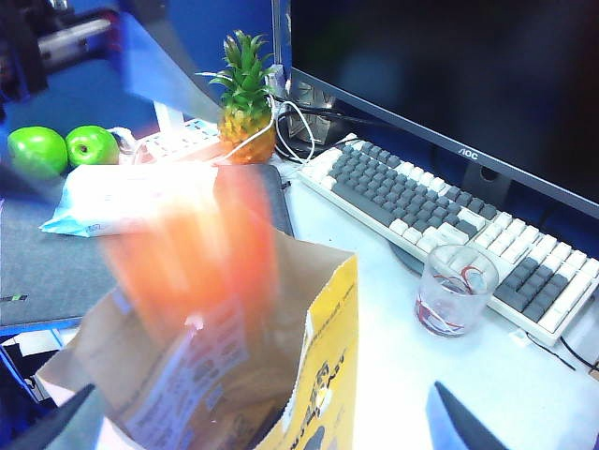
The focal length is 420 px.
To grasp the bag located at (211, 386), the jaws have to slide left.
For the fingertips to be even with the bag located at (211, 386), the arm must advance six inches.
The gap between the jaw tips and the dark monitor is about eighteen inches.
